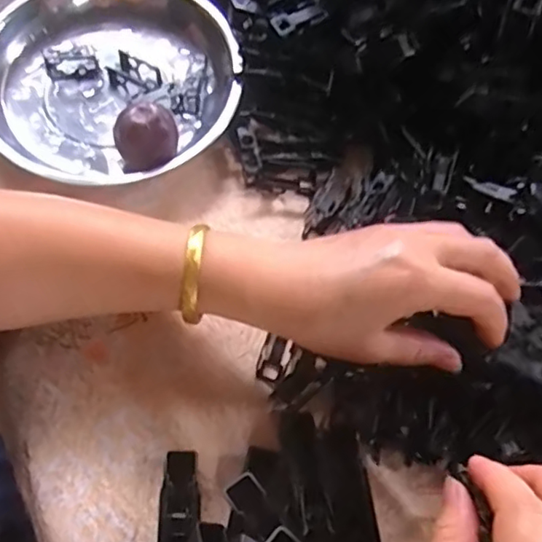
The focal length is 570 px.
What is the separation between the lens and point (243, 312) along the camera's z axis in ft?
0.959

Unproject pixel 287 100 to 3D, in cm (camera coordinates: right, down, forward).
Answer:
(0.9, -11.8, 41.7)

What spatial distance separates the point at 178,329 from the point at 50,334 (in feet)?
0.264

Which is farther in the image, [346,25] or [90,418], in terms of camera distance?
[346,25]

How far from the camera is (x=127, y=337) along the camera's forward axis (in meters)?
0.345

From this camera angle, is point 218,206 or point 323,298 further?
point 218,206

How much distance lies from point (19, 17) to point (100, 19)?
6.0 centimetres

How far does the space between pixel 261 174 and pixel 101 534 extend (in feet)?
0.836

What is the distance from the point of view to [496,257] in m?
0.303

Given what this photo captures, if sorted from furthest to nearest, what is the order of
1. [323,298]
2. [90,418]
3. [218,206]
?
1. [218,206]
2. [90,418]
3. [323,298]

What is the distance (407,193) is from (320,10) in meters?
0.137

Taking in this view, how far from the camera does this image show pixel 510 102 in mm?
387

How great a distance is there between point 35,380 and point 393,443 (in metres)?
0.216

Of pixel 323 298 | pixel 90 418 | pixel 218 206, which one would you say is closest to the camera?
pixel 323 298

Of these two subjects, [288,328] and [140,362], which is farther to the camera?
[140,362]

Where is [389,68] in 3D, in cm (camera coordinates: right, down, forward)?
(7.6, -13.2, 40.7)

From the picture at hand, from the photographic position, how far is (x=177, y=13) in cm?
42.0

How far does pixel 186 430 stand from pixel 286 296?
0.107 meters

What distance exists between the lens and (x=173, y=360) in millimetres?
339

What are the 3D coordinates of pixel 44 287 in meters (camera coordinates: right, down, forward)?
(-0.127, 0.009, 0.305)

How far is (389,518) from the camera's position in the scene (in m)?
0.320

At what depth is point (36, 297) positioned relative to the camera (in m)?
0.310

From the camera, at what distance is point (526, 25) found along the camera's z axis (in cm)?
39.0
